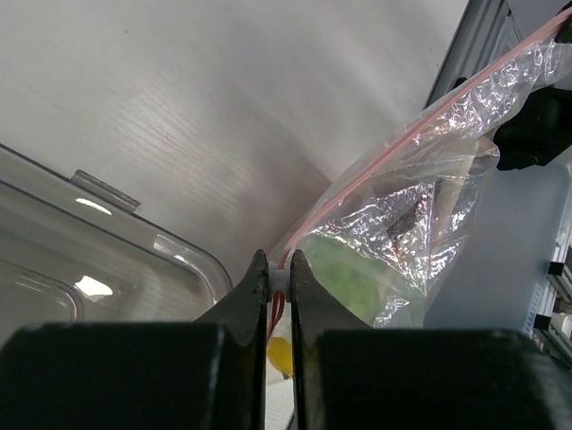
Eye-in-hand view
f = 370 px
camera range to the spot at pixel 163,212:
11.7 inches
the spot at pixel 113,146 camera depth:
10.8 inches
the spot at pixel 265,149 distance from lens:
14.0 inches
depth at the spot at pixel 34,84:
9.6 inches
